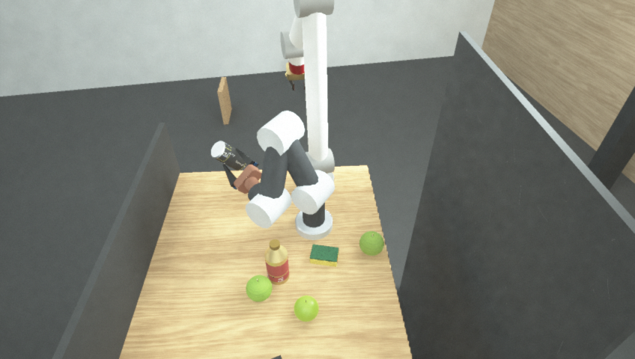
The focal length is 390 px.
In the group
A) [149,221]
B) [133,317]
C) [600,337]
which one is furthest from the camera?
[149,221]

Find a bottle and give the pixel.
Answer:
[277,262]

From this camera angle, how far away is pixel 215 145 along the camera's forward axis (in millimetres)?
1349

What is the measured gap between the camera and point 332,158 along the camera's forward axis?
1.412 meters

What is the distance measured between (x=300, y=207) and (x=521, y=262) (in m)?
0.631

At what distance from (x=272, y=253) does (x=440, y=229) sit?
730 millimetres

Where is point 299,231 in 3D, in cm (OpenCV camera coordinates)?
(-5.9, 17.4, 129.9)

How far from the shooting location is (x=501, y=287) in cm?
105.1

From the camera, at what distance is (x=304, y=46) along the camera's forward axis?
1.172m

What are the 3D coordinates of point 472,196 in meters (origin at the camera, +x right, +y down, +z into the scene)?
(0.482, 0.052, 1.206)

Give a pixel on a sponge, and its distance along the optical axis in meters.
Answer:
[324,255], 1.217 meters

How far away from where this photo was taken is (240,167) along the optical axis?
4.587 ft

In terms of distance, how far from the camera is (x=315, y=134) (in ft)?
4.378

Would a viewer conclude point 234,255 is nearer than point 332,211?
Yes

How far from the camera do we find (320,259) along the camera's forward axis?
1.208 metres

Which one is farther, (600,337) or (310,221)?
(310,221)

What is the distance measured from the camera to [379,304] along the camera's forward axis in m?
1.121

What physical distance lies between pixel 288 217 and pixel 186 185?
0.445 metres

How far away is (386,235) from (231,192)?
53.00 inches

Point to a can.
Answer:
(228, 155)
